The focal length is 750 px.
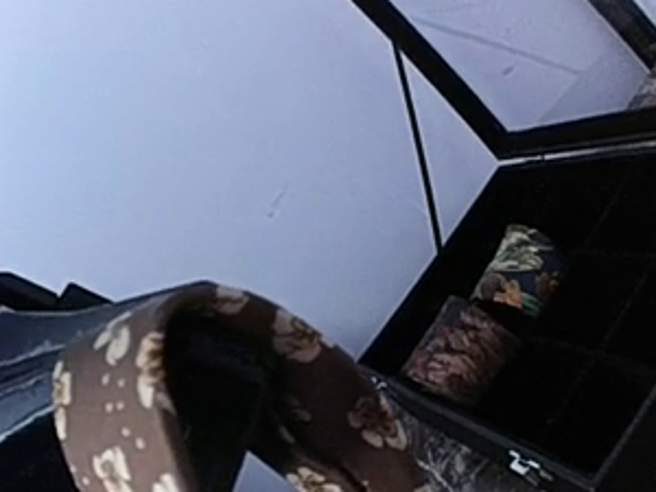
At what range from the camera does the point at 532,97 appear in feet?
2.392

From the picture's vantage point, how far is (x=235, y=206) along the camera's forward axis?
0.711 metres

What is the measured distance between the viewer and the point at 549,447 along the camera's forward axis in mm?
437

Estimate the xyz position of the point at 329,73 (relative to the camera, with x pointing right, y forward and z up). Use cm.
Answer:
(0.4, 72.6, 16.9)

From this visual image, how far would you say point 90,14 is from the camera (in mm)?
657

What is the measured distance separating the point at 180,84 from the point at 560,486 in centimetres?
49.0

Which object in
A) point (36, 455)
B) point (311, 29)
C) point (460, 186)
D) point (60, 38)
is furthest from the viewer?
point (460, 186)

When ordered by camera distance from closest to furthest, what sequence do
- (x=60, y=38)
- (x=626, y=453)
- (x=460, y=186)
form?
1. (x=626, y=453)
2. (x=60, y=38)
3. (x=460, y=186)

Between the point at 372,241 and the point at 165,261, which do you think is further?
the point at 372,241

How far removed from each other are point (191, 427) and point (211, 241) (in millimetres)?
607

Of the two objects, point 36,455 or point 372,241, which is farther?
point 372,241

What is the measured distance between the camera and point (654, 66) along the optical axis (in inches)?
29.82

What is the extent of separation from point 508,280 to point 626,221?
0.100m

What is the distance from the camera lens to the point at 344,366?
0.106 metres

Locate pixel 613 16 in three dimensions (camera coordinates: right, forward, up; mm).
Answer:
(302, 725, 237)

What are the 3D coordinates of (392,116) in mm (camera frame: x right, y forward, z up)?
(66, 746, 129)

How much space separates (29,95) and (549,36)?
0.513m

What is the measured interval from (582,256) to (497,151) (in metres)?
0.193

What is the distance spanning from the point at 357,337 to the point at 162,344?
2.180 ft

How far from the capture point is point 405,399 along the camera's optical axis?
23.35 inches

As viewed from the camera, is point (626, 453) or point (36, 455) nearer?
point (36, 455)

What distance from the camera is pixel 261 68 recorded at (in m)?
0.708

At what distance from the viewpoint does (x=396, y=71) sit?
74.4cm
